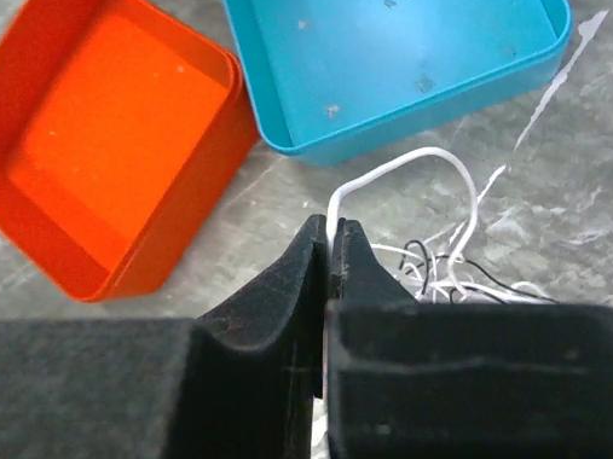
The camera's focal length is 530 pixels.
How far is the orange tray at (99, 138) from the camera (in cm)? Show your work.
Actual size ≈ 19.1 cm
Opposite edges: (23, 251), (175, 19)
Apparent size = √((175 - 23)² + (251 - 19)²) = 277 px
Depth = focal length · actual size / apparent size = 530 · 19.1 / 277 = 36.5 cm
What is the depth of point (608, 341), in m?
0.033
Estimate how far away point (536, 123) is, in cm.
32.1
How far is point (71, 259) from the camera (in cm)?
36.7
